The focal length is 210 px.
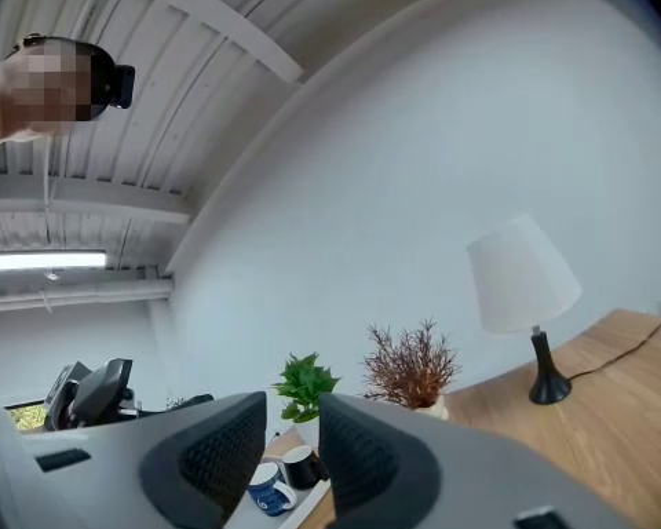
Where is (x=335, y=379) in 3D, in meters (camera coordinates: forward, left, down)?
(0.580, -0.025, 0.348)

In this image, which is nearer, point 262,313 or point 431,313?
point 431,313

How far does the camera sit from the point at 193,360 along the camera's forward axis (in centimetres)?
205.4

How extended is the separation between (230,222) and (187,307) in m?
1.32

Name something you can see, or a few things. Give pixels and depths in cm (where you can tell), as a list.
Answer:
- blue-sided cup [267, 489]
- dark cup [303, 466]: 30.6 cm

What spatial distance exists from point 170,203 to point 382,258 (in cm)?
213.7

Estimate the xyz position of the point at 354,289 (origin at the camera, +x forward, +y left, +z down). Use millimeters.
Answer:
(1173, -137, 141)

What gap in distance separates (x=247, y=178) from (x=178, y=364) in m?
2.66

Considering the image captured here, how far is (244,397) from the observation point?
3.32 inches

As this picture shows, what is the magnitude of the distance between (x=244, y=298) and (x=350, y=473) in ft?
5.63

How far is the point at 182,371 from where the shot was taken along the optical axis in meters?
2.20

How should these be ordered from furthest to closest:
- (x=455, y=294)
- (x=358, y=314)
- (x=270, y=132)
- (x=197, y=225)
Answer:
1. (x=197, y=225)
2. (x=270, y=132)
3. (x=358, y=314)
4. (x=455, y=294)

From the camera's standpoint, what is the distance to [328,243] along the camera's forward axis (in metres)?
1.26

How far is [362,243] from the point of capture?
116.2 centimetres

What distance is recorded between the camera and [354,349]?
3.776 ft

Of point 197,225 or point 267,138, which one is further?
point 197,225

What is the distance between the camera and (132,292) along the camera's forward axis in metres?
1.98

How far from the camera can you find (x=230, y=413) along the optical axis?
0.07 m
